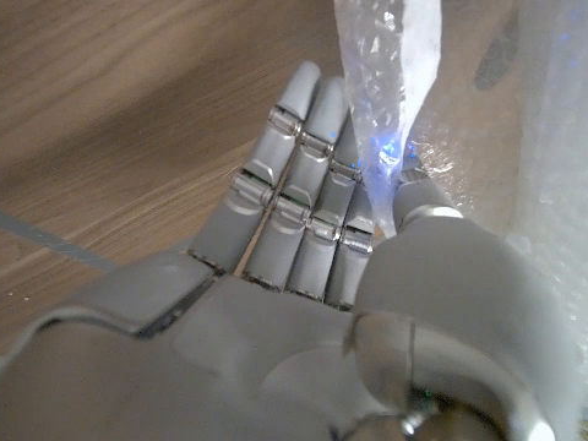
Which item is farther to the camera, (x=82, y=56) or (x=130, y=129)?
(x=130, y=129)

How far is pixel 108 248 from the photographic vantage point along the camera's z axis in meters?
0.34

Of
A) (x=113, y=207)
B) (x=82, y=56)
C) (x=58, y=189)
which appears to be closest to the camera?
(x=82, y=56)

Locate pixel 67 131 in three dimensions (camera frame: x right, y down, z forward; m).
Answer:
(-0.179, -0.065, 0.241)

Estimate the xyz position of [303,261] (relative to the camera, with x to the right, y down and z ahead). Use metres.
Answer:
(0.004, 0.016, 0.111)

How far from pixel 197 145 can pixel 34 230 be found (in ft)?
0.58

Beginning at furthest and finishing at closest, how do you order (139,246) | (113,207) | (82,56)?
(139,246) → (113,207) → (82,56)

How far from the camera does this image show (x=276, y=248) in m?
0.11

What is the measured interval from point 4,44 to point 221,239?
0.695ft

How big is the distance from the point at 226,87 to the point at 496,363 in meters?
0.26

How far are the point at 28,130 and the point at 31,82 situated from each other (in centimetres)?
3.8

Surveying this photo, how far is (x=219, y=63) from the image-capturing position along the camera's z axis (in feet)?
0.78

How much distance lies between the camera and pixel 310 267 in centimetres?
11.1

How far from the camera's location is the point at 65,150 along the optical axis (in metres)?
0.25

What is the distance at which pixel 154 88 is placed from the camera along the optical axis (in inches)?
9.31

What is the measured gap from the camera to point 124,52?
21.4 centimetres

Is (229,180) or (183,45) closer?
(183,45)

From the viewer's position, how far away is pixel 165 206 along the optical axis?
327mm

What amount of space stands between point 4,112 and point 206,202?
0.547ft

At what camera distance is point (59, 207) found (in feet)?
0.94

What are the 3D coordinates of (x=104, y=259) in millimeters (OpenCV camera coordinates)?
(-226, 44, 353)

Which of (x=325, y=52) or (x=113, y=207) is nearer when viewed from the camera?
(x=325, y=52)

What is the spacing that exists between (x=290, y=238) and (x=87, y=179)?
25.3 centimetres
